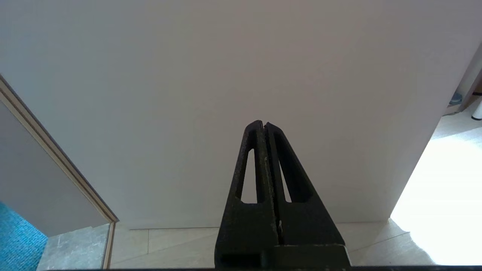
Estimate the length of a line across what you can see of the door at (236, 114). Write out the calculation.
Physical span ≈ 93.2 cm
Edges: (34, 114), (441, 114)
Apparent span = 441 - 34 = 407 px
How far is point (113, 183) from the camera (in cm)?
74.0
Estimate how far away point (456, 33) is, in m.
0.434
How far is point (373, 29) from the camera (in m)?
0.431
